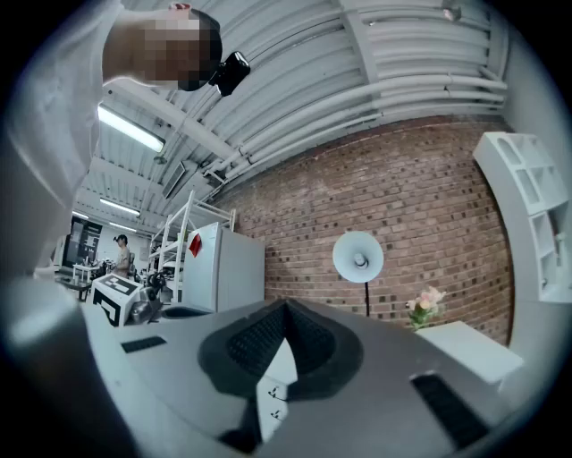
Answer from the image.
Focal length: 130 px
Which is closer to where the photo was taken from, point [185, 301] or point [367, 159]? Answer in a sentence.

It looks like point [185, 301] is nearer.

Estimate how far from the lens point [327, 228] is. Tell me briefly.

Depth: 109.2 centimeters.

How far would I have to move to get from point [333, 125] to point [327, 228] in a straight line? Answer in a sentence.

They're about 109.1 centimeters apart.

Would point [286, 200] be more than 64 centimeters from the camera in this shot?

yes

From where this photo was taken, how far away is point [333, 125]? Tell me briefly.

Depth: 115.6 centimeters.

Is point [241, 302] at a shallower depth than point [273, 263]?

yes

